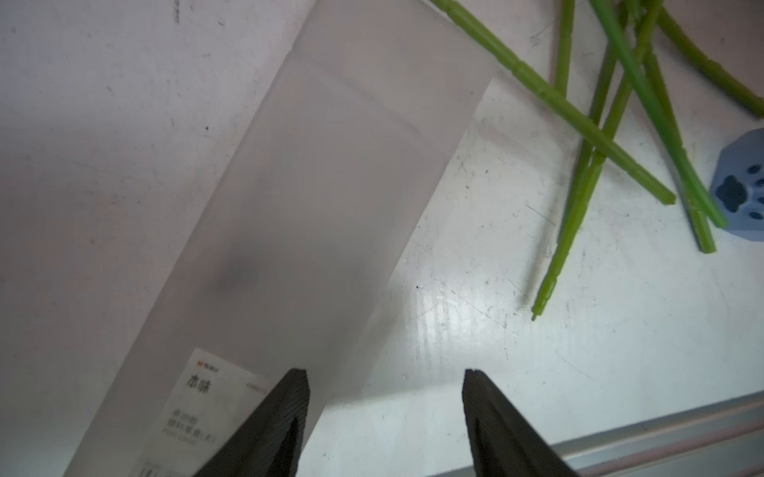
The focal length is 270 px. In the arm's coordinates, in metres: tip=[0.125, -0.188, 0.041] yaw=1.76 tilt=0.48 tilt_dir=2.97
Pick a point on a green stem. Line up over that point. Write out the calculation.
Green stem: at (537, 90)
Going straight down, the gripper lands at: (370, 344)
Gap right in the image ≈ 0.069 m
Gap up in the image ≈ 0.107 m
Image right, in the arm's axes = (cos(yaw), sin(yaw)) = (cos(1.76), sin(1.76)) = (-0.188, 0.982)
Image up, in the arm's axes = (-sin(yaw), cos(yaw)) = (-0.982, -0.188)
Move = gap right × image right + gap up × image up = 0.069 × (-0.188, 0.982) + 0.107 × (-0.982, -0.188) = (-0.118, 0.048) m
Goal = tip + move = (0.125, -0.188) + (-0.118, 0.048) = (0.007, -0.140) m
Distance to move = √((-0.118)² + 0.048²) = 0.127 m
Already lined up (within 0.02 m)? 0.127 ≥ 0.02, so no
